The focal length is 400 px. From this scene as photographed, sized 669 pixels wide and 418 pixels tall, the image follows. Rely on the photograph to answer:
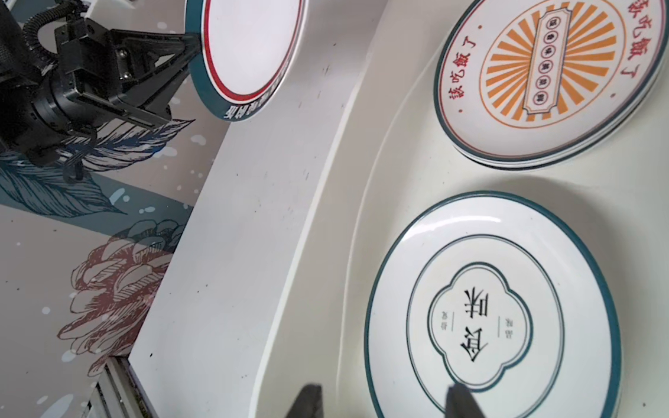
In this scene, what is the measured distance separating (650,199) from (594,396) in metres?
0.12

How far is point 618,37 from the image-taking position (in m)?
0.25

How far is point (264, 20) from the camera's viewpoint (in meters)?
0.32

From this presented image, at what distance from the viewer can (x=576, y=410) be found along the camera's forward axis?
0.22 metres

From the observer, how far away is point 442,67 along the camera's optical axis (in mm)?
351

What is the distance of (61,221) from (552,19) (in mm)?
732

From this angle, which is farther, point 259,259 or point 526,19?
point 259,259

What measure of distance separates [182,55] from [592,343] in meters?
0.38

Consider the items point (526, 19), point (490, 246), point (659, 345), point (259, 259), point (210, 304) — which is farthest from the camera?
point (210, 304)

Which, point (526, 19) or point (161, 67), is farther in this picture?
point (161, 67)

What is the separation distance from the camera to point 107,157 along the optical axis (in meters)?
0.70

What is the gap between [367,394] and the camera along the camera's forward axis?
0.34 metres

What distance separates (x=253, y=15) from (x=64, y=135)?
217mm

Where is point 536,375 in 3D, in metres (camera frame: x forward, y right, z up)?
(0.243, 0.127, -0.097)

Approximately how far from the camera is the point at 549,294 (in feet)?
0.81

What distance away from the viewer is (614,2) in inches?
10.06

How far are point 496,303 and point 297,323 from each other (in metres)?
0.15

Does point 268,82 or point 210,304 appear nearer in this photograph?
point 268,82

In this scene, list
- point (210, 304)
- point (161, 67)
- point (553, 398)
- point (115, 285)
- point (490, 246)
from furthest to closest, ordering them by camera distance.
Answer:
point (115, 285) → point (210, 304) → point (161, 67) → point (490, 246) → point (553, 398)

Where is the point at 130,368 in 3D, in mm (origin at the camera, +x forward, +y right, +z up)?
(725, -327, -240)

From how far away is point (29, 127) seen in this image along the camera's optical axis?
0.40 m

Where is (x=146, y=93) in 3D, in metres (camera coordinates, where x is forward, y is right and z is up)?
(0.381, -0.168, 0.101)

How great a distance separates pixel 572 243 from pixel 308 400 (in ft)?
0.67
